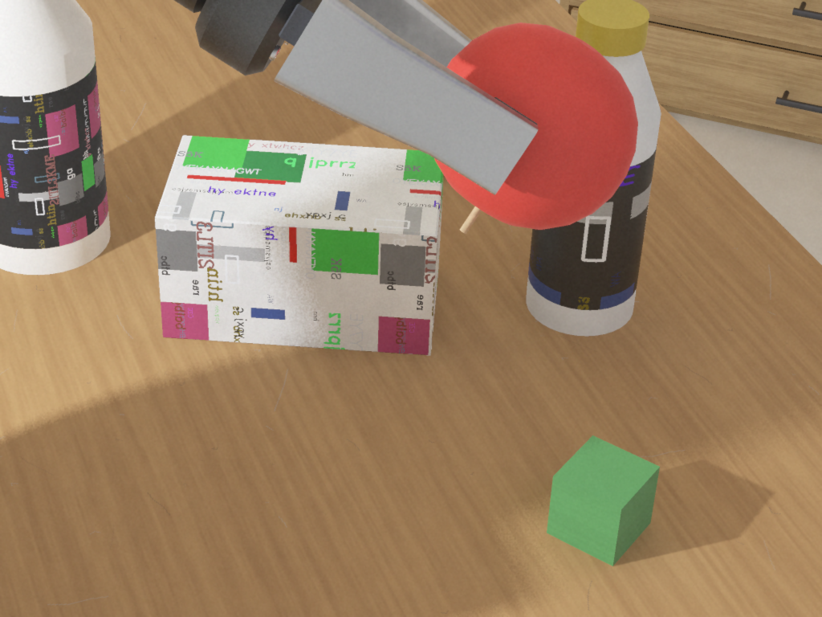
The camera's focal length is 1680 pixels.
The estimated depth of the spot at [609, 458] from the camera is 26 in.
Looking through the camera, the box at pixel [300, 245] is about 29 in away.
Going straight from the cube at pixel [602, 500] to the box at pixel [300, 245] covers 7 in.
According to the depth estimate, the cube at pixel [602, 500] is 26 in from the camera.
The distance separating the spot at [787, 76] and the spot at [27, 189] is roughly 76 in.
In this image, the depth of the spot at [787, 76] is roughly 100 in.
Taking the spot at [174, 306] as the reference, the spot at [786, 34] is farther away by 69 in.
